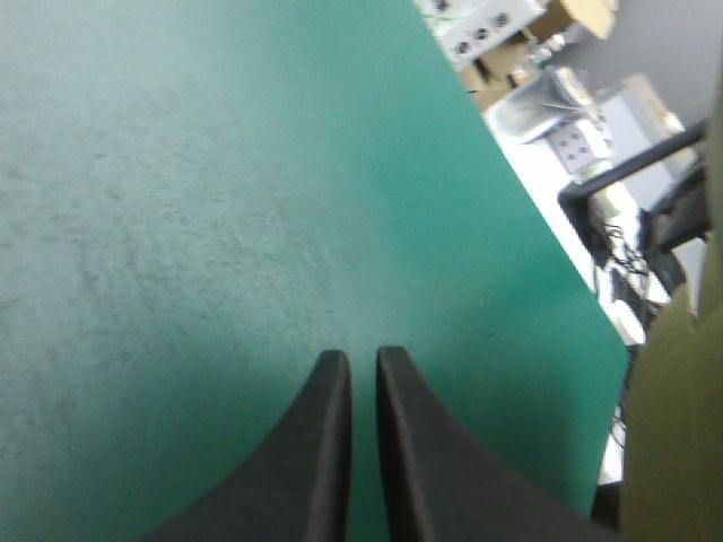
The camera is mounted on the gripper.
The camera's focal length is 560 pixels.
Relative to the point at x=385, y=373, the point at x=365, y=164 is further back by 37.6 centimetres.
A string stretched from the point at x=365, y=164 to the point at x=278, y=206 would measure 12.9 centimetres.
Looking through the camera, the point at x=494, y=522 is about 6.0 centimetres away.
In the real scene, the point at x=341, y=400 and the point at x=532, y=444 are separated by 42.0 centimetres, point to point.
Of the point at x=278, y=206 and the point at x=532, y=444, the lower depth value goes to the point at x=278, y=206.
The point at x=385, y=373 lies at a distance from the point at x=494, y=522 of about 4.4 centimetres.
